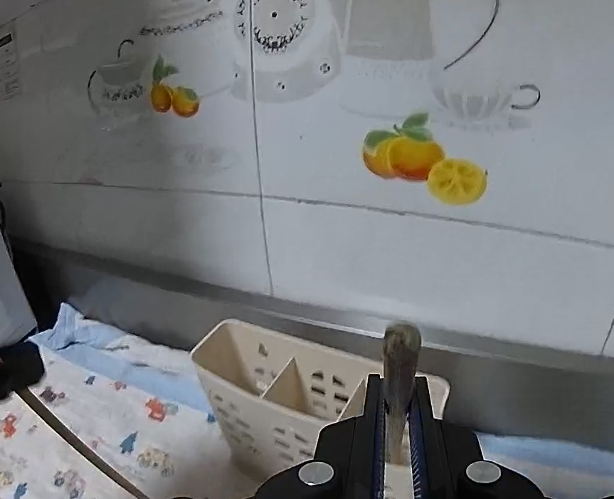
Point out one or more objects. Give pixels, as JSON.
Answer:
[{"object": "caddy", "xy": [265, 401]}]

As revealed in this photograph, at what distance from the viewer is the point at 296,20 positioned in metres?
0.317

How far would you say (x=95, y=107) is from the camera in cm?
45.1

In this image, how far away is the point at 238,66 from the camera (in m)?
0.356

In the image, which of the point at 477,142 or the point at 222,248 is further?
the point at 222,248

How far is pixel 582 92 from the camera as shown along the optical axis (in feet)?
0.811

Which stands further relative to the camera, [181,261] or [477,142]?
[181,261]

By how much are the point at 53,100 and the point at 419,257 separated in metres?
0.491

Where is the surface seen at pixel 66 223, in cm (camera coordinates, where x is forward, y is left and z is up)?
(57.9, 35.9, 4.3)

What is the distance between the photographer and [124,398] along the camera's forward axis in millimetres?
484

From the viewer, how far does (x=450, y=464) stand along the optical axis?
7.6 centimetres

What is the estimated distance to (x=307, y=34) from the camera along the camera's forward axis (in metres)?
0.318

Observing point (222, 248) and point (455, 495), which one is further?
point (222, 248)

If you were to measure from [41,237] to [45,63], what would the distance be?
11.46 inches

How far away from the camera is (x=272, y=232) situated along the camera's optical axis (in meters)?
0.421

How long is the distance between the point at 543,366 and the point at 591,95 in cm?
23.1

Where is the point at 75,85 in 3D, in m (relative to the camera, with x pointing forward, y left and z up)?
(0.451, 0.287, 0.197)

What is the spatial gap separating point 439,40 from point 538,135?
100mm
